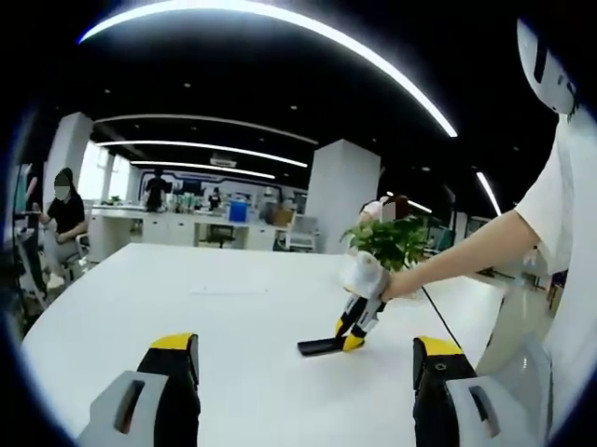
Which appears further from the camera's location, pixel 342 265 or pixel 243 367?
pixel 342 265

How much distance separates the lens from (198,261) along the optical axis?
784 millimetres

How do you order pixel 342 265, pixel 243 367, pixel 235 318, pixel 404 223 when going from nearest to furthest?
pixel 243 367 → pixel 235 318 → pixel 404 223 → pixel 342 265

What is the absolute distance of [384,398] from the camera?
0.228 metres

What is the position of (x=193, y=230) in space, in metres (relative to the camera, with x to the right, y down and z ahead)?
(-1.467, -0.115, 2.224)

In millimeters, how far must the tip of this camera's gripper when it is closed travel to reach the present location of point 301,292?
552

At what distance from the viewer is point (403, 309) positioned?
0.594 m

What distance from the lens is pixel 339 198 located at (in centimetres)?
304.5

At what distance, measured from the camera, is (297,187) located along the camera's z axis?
4.725 metres

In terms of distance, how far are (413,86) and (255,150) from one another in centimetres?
349.3

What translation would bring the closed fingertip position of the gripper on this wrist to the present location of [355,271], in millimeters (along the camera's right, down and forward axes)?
(86, 5, 209)

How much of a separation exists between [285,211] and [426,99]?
2.574 metres

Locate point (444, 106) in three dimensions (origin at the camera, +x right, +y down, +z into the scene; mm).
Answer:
(1459, -1422, 1353)

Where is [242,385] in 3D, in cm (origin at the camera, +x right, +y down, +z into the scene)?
(-10.1, 22.7, 23.2)

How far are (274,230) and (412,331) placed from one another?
98.42 inches

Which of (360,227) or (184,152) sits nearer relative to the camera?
(360,227)

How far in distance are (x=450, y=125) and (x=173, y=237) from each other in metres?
3.550

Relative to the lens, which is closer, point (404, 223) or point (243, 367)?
point (243, 367)

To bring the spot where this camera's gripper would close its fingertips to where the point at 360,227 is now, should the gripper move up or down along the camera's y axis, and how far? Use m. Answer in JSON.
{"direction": "up", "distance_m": 0.104}

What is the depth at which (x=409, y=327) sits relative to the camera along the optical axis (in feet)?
1.560

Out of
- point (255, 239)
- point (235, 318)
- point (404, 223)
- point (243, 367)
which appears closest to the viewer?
point (243, 367)

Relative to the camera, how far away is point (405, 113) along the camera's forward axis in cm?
186.9

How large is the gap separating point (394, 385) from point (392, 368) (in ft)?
0.164

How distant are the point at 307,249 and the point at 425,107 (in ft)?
8.023

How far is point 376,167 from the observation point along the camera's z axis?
3.293 m

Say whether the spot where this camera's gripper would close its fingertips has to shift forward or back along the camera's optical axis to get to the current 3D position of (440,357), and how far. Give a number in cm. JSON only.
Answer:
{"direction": "back", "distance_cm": 5.5}

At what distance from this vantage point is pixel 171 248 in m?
0.884
